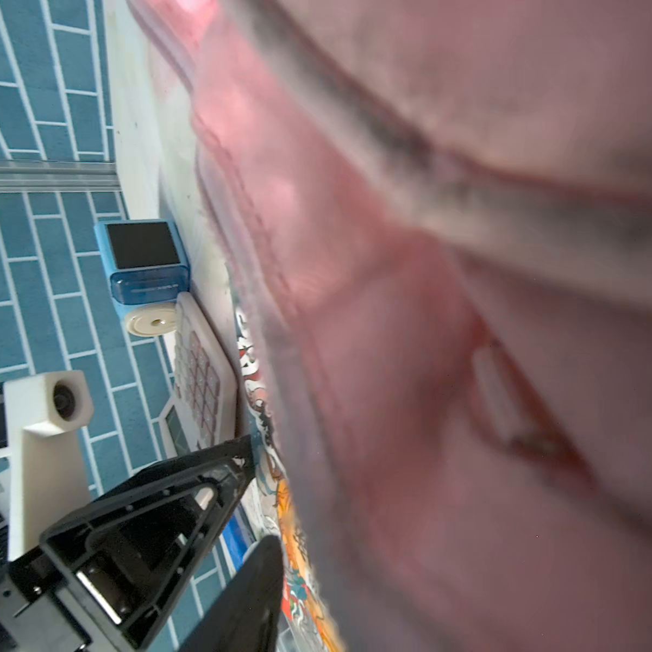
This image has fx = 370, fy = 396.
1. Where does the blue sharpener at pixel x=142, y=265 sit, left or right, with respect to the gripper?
left
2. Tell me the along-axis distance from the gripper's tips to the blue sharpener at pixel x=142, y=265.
about 0.223 metres
